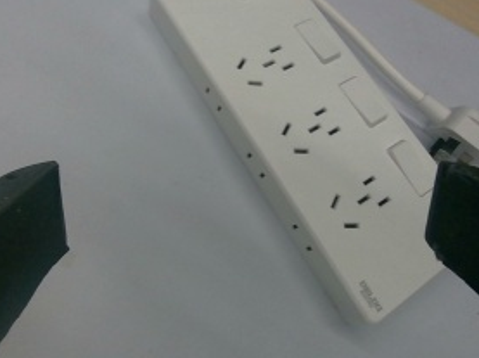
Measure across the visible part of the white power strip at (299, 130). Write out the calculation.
True size: about 8.8 cm
Endpoints: (247, 164), (374, 83)
Size in pixels = sqrt((374 - 247)^2 + (164 - 83)^2) = 151 px
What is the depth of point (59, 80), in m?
0.212
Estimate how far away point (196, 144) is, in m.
0.212
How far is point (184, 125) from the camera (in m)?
0.215
